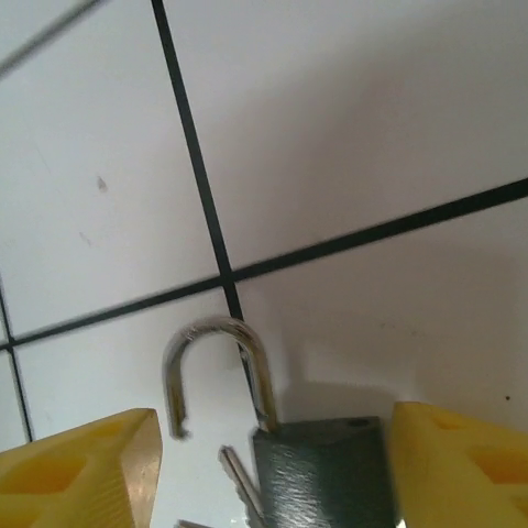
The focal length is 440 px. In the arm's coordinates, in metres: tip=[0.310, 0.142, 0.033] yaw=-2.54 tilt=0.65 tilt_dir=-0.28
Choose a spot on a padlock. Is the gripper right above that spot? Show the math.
Padlock: at (323, 475)
Spot straight below the gripper: (310, 401)
Gap right in the image ≈ 0.007 m
Gap up in the image ≈ -0.013 m
Image right, in the arm's axes = (cos(yaw), sin(yaw)) = (cos(-2.54), sin(-2.54)) = (-0.824, -0.566)
Image up, in the arm's axes = (-sin(yaw), cos(yaw)) = (0.566, -0.824)
Move = gap right · image right + gap up · image up = 0.007 · (-0.824, -0.566) + (-0.013) · (0.566, -0.824) = (-0.013, 0.007) m
New position = tip + move = (0.310, 0.142) + (-0.013, 0.007) = (0.297, 0.149) m
Length of the move = √((-0.013)² + 0.007²) = 0.015 m
Lined up (within 0.02 m)? 0.015 < 0.02, so yes
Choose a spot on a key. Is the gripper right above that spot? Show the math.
Key: at (231, 462)
Spot straight below the gripper: (310, 401)
Gap right in the image ≈ -0.025 m
Gap up in the image ≈ -0.020 m
Image right, in the arm's axes = (cos(yaw), sin(yaw)) = (cos(-2.54), sin(-2.54)) = (-0.824, -0.566)
Image up, in the arm's axes = (-sin(yaw), cos(yaw)) = (0.566, -0.824)
Move = gap right · image right + gap up · image up = -0.025 · (-0.824, -0.566) + (-0.020) · (0.566, -0.824) = (0.009, 0.031) m
New position = tip + move = (0.310, 0.142) + (0.009, 0.031) = (0.319, 0.173) m
Length of the move = √(0.009² + 0.031²) = 0.032 m
Lined up (within 0.02 m)? 0.032 ≥ 0.02, so no
